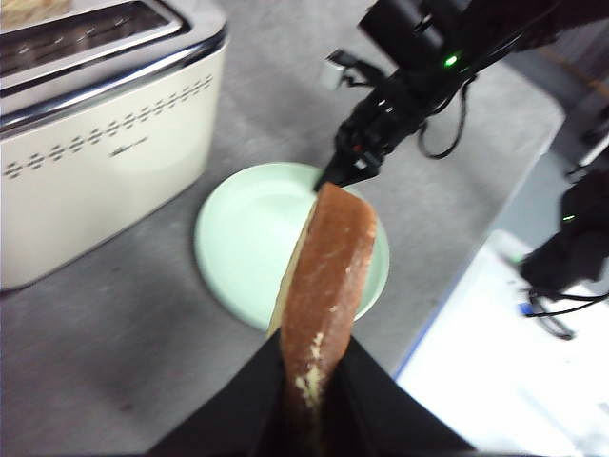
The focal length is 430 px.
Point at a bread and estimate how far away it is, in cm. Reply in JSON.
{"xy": [322, 285], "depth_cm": 9.1}
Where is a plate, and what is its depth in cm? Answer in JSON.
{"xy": [250, 221], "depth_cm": 47.4}
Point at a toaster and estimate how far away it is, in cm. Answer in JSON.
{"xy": [110, 83], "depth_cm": 27.7}
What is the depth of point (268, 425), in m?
0.081
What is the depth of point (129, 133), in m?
0.318
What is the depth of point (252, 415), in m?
0.076
